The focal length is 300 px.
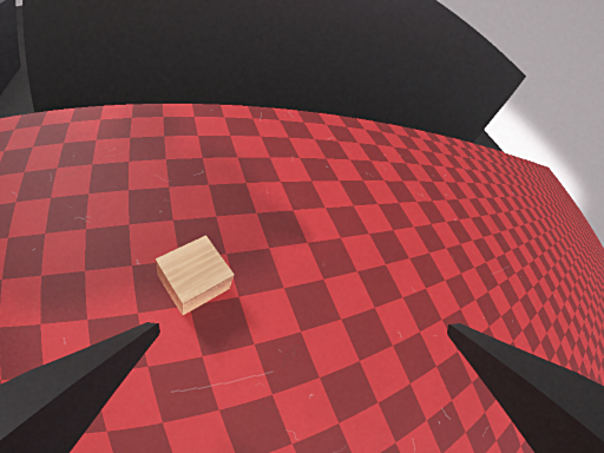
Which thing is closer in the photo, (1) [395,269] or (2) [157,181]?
(2) [157,181]

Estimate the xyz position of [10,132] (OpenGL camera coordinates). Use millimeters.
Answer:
(-245, 79, -153)

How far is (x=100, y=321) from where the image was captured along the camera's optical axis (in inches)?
4.77

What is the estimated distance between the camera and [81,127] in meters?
0.186

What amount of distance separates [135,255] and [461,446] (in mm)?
243

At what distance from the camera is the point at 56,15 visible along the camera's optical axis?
11.40 inches

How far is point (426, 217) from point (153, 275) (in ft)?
0.798

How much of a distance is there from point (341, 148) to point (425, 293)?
0.535ft

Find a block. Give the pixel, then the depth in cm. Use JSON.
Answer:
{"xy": [194, 274], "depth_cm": 14.0}

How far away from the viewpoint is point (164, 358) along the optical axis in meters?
0.125

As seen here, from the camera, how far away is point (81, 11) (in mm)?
312

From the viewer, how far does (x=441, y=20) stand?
0.585 meters

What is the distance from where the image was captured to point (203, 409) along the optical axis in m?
0.117

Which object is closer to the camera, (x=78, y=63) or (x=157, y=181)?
(x=157, y=181)

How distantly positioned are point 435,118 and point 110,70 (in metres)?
0.986

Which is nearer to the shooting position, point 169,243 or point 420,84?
point 169,243

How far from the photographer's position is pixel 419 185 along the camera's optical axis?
30.7 centimetres

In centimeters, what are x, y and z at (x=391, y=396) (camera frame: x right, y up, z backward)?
(5.4, -10.3, -15.3)
